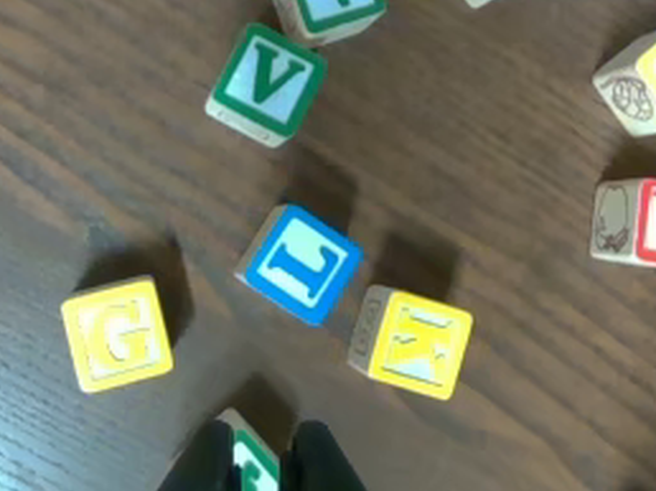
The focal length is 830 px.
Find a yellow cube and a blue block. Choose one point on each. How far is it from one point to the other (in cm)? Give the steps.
Yellow cube: pixel (113, 314), depth: about 26.2 cm
Blue block: pixel (301, 268), depth: about 27.1 cm
Gap in the image plane: about 6.1 cm
Depth gap = 27.1 - 26.2 = 0.9 cm
Distance = sqrt(gap in the image plane^2 + depth gap^2) = sqrt(6.1^2 + 0.9^2) = 6.2 cm
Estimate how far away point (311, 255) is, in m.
0.271
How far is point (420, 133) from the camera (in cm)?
31.1
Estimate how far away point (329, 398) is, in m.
0.300
